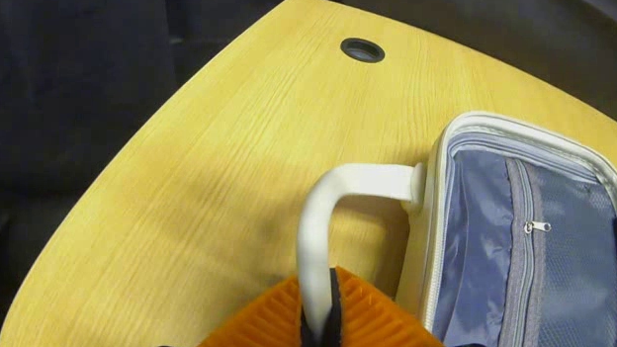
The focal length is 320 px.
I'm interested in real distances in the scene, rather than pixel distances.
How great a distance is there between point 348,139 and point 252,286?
151 millimetres

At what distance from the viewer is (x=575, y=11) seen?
250 millimetres

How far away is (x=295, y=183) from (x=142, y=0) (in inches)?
13.40

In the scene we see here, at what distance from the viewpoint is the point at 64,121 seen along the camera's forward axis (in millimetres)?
336

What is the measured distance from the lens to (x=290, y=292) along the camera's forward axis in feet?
0.427

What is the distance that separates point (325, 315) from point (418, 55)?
35.1 cm

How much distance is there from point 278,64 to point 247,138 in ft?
0.365

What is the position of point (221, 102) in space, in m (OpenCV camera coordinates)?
(-0.077, -0.070, 0.262)

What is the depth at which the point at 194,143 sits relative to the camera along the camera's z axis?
0.234m

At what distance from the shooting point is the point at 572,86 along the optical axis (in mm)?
356

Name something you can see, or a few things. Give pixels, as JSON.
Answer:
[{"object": "small white suitcase", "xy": [546, 256]}]

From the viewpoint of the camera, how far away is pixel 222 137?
0.241 m

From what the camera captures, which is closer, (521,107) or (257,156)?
(257,156)

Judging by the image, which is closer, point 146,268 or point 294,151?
point 146,268

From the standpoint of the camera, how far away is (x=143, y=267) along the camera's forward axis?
17.5 centimetres

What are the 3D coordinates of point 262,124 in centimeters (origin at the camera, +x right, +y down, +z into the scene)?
(-3.8, -4.6, 25.4)

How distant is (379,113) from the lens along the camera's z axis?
0.281 m
